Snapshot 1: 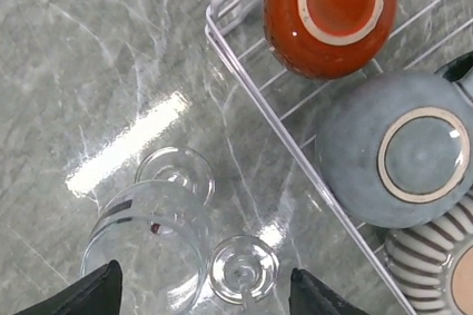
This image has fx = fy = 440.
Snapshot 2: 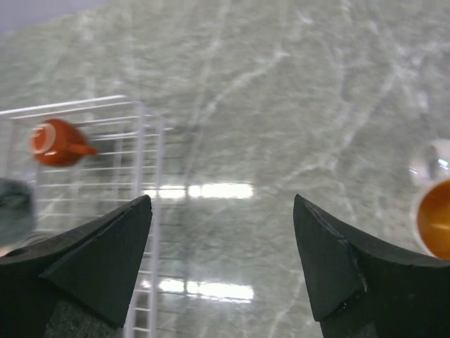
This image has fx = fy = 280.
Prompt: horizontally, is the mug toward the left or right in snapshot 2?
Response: left

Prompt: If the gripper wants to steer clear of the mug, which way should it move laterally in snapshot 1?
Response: left

